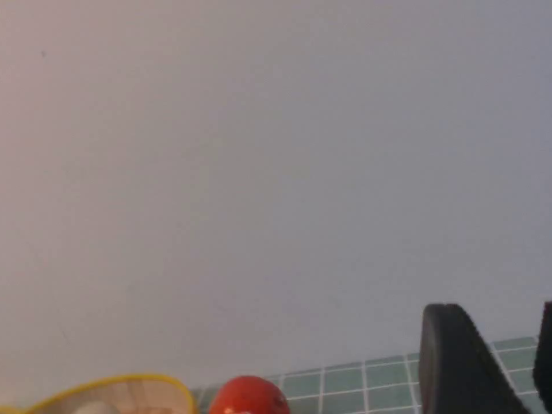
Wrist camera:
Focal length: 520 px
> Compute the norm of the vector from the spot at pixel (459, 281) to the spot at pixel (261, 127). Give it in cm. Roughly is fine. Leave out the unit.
27
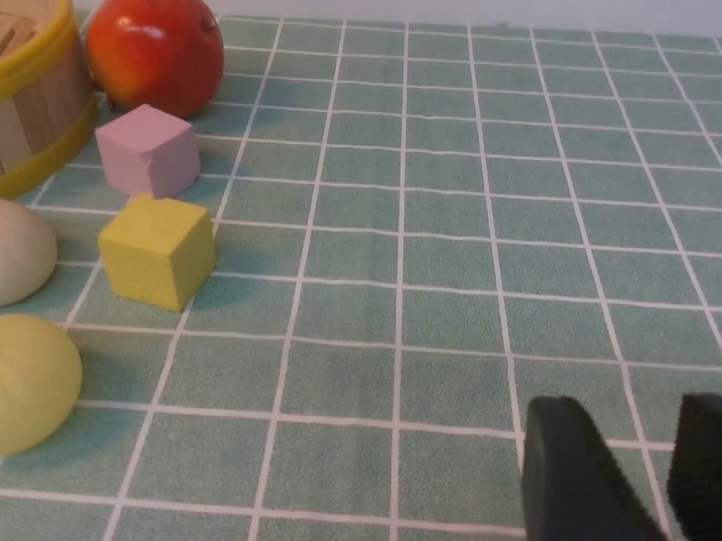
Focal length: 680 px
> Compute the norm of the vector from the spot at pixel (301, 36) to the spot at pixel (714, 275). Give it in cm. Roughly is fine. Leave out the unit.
34
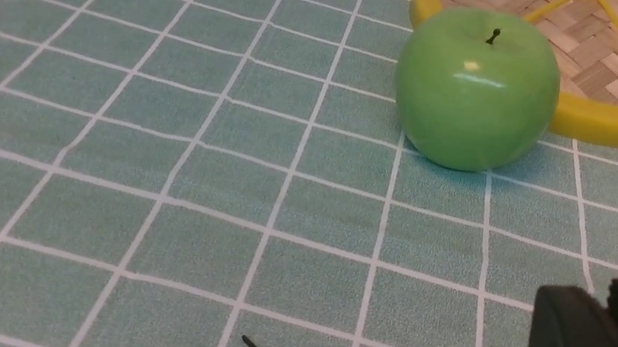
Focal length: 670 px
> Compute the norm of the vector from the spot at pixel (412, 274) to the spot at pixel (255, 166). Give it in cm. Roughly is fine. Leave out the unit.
9
